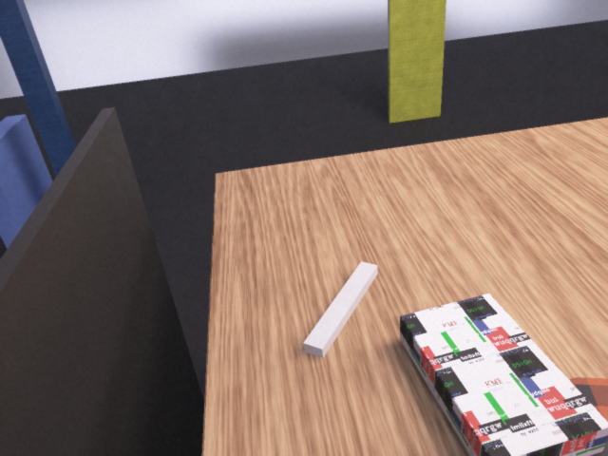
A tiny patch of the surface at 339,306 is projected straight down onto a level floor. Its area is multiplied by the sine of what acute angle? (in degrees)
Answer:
~90 degrees
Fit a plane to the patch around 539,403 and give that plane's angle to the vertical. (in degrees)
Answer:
~90 degrees
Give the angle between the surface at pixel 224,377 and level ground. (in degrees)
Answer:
~0 degrees
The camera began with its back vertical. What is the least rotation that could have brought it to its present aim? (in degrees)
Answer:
~32 degrees
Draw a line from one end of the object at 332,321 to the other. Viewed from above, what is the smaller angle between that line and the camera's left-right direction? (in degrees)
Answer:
~61 degrees
